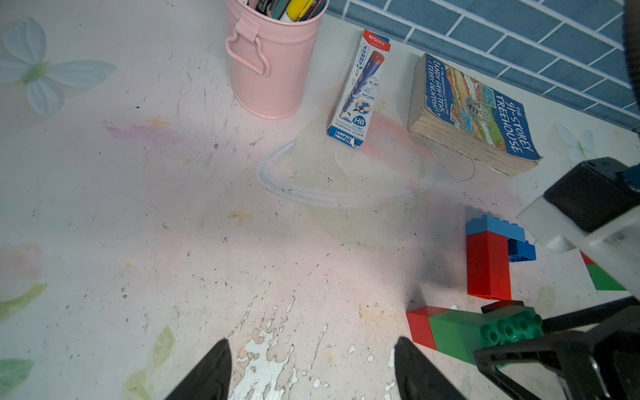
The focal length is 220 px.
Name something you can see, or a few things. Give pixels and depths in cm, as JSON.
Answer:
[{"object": "paperback book", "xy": [474, 110], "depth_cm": 35.0}, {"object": "pencil box", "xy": [360, 90], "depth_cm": 32.4}, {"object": "pink pen cup", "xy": [273, 69], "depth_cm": 22.7}]

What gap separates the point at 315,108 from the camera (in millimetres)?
316

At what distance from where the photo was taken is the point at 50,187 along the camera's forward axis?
0.22 metres

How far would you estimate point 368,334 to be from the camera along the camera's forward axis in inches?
10.07

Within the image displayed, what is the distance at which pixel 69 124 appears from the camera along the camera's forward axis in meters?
0.24

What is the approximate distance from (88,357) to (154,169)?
0.568ft

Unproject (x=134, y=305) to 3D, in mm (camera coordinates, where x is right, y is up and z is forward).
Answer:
(-169, -81, 213)

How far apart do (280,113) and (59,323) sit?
0.958 feet

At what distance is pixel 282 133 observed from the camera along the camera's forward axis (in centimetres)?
29.4

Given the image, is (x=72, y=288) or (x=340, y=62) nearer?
(x=72, y=288)

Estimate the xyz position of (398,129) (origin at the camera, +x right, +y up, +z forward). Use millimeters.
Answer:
(131, 121, 343)

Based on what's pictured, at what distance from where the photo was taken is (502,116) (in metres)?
0.36

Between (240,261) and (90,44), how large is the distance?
301 mm

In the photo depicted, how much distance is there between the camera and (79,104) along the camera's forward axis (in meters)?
0.25

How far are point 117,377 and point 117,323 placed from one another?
4.3 centimetres

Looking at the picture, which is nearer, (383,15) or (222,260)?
(222,260)

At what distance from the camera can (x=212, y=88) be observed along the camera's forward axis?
0.943 ft

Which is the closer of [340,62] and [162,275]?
[162,275]
